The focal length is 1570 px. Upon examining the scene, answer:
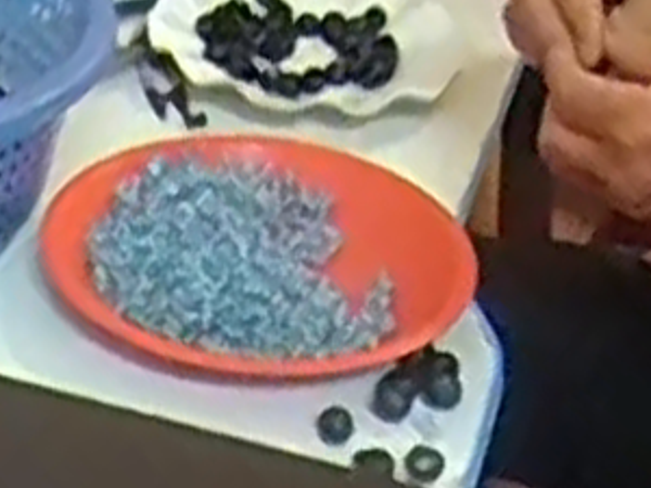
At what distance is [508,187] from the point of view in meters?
0.90

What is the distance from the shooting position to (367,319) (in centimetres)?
72.0

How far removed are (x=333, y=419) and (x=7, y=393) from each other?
0.20 meters

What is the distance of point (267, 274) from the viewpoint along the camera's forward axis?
70.2 cm

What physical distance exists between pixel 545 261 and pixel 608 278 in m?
0.04

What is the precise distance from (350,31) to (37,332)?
36.7cm

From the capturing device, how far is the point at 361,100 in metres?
0.90

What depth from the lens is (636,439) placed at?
0.89 meters

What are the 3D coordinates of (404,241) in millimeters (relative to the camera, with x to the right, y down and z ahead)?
(38, -1, 774)

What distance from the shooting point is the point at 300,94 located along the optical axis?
919 millimetres

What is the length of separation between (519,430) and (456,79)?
222 millimetres

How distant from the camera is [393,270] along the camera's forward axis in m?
0.76

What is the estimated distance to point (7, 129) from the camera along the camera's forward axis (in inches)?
27.03

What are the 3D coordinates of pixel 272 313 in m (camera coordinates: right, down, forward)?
(-0.023, 0.030, 0.686)

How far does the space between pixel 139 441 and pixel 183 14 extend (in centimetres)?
52.0

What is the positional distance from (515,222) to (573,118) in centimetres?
19.8

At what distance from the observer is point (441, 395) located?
68.5 cm

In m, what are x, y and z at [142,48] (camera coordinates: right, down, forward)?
(-0.109, -0.116, 0.932)
